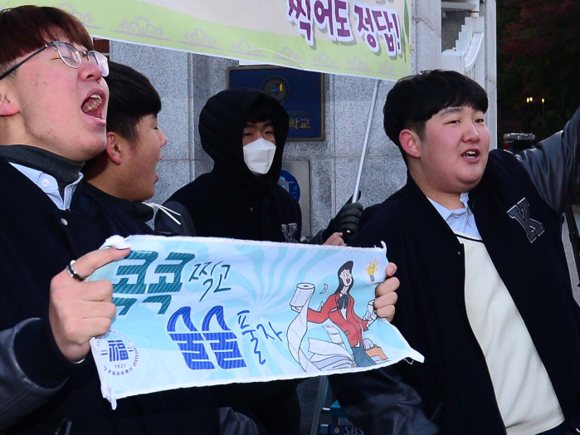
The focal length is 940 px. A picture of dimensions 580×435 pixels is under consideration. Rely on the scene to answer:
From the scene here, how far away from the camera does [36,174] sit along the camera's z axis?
207 centimetres

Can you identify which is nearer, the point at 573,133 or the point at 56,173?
the point at 56,173

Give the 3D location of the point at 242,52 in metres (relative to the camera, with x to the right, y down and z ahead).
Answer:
(-0.19, -0.65, 3.68)

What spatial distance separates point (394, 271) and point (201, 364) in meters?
0.79

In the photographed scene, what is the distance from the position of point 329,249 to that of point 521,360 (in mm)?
789

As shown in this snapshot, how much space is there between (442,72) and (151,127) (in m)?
1.02

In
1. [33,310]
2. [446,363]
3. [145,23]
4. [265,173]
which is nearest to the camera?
[33,310]

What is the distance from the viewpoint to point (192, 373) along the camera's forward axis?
191cm

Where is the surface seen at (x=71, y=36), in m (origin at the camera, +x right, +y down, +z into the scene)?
(-0.52, -0.43, 2.21)

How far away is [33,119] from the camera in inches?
83.0

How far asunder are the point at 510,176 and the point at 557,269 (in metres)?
0.33

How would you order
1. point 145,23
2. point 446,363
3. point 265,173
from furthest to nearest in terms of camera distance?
point 265,173
point 145,23
point 446,363

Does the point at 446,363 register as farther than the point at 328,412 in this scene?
No

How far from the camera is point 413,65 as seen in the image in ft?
17.9

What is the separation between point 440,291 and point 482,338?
7.4 inches

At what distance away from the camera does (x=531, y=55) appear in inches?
1254

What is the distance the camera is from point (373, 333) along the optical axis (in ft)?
8.12

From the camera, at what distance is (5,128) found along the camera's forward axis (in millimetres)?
2144

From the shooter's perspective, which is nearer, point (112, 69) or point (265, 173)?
point (112, 69)

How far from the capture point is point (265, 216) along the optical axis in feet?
13.6

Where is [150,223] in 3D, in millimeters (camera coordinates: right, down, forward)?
(-469, 20, 3180)

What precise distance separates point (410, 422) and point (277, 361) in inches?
25.5

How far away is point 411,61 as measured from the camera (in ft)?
17.0
